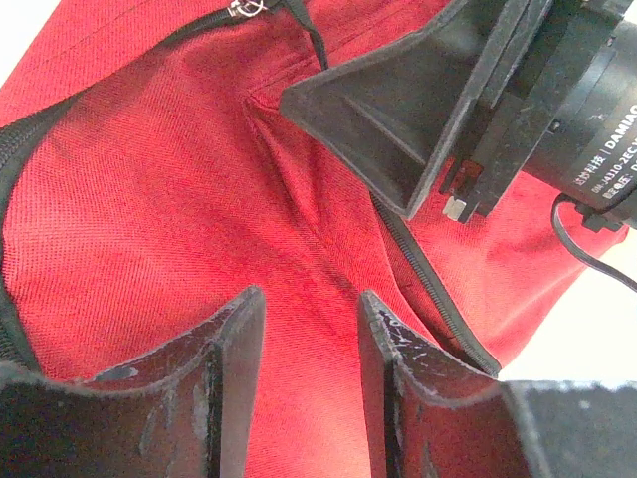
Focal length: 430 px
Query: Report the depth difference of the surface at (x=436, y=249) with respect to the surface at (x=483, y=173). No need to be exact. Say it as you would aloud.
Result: seventy-nine millimetres
